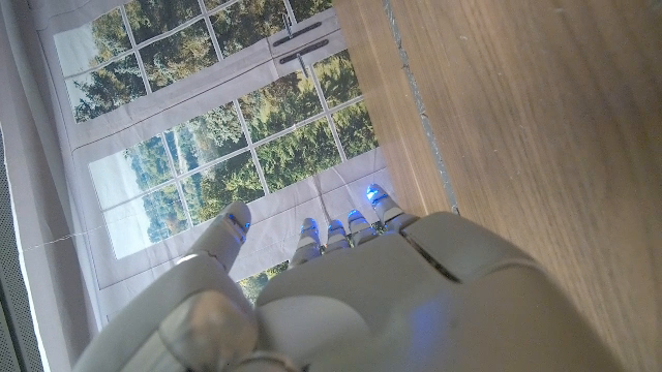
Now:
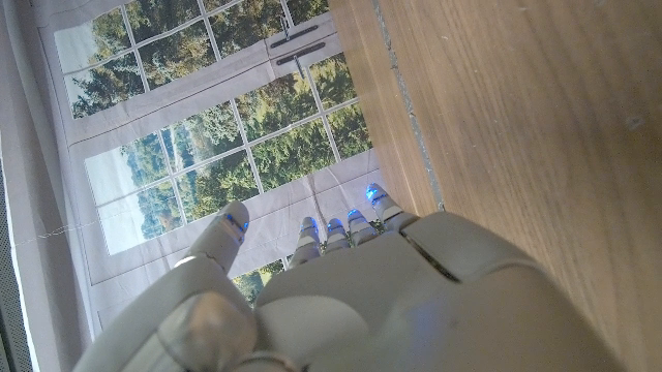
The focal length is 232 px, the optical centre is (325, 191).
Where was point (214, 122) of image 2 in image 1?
[218, 123]
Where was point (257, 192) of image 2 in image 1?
[262, 194]
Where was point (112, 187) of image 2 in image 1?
[117, 191]
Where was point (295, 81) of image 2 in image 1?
[299, 79]
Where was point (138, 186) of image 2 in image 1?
[143, 189]
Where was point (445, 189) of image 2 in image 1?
[460, 192]
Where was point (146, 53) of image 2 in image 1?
[147, 54]
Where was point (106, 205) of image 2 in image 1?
[111, 209]
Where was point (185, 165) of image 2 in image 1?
[190, 168]
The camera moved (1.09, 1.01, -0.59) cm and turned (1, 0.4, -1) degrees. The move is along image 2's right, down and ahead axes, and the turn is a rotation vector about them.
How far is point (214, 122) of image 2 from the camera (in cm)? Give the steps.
Match in image 1: (218, 123)
Lens distortion: small
Corrected for the turn = (218, 123) rotated by (-1, -0.4, 1) degrees = (218, 125)
Disparity in x = 218 - 214 = 4 px, too small to triangulate
Depth ≈ 56.6 cm
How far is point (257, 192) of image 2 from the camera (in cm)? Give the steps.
Match in image 1: (262, 194)
Lens distortion: small
Corrected for the turn = (262, 194) rotated by (-1, -0.4, 1) degrees = (260, 197)
Disparity in y = 197 - 192 = 5 px, too small to triangulate
Depth ≈ 54.9 cm
